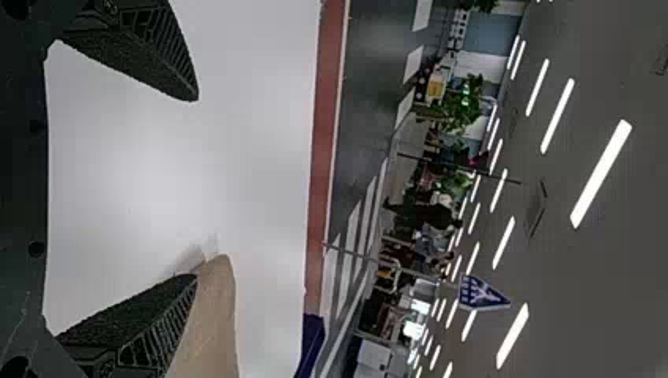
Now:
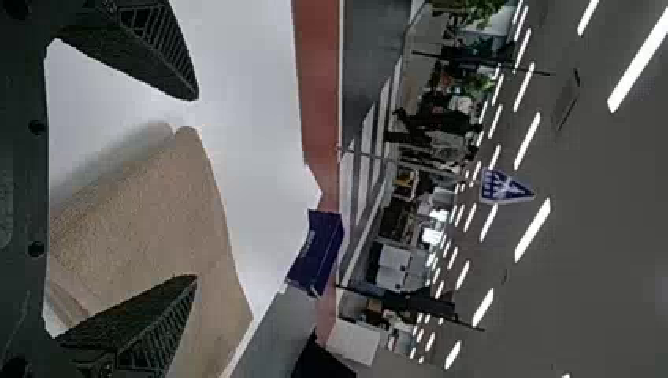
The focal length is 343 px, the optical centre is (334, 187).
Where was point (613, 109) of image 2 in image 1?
[576, 225]
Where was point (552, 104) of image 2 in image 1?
[523, 212]
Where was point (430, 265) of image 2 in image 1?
[412, 363]
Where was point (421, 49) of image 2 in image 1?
[405, 152]
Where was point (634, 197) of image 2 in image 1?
[602, 311]
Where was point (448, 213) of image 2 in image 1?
[430, 306]
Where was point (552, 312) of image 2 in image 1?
out of view
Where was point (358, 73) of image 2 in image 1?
[347, 175]
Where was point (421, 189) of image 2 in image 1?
[402, 282]
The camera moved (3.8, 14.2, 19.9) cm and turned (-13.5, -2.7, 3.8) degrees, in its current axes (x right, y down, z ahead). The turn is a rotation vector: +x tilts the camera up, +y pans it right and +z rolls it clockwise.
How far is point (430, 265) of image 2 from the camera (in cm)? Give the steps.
Match in image 1: (412, 363)
Lens distortion: small
Without the rotation = (412, 363) rotated by (13.5, 2.7, -3.8) degrees = (430, 266)
Shift in y = 266 - 265 = 1 px, too small to triangulate
Depth by eye ~ 894.2 cm
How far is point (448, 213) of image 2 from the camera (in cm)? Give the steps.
Match in image 1: (430, 306)
Lens distortion: small
Without the rotation = (430, 306) rotated by (13.5, 2.7, -3.8) degrees = (447, 215)
Shift in y = 215 - 213 = 2 px, too small to triangulate
Depth by eye ~ 900.2 cm
